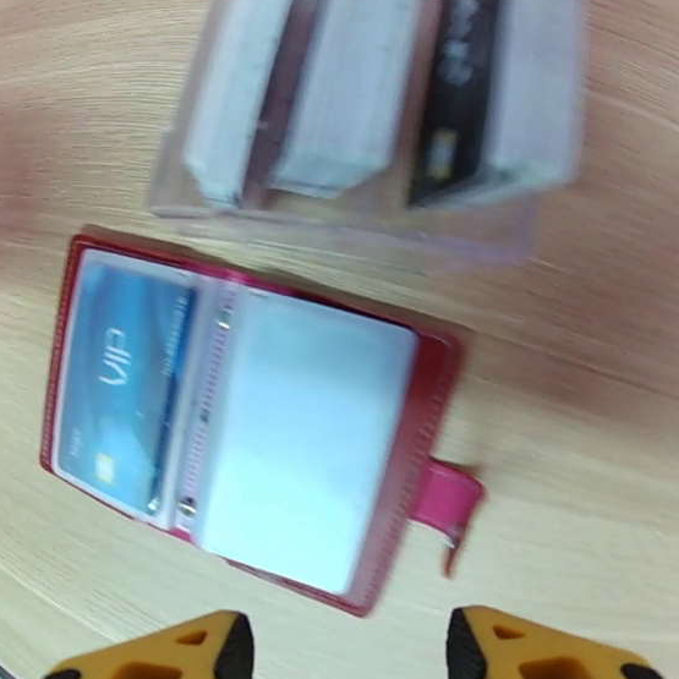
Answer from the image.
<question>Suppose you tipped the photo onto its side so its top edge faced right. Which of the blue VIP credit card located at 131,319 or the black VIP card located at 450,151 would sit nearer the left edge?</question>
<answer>the blue VIP credit card</answer>
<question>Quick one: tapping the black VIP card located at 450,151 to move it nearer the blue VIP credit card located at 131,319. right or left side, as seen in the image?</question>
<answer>right</answer>
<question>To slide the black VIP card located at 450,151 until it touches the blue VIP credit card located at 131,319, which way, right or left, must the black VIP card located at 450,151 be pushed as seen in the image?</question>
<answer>left</answer>
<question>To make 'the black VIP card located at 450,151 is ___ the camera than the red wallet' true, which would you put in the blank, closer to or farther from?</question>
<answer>closer to</answer>
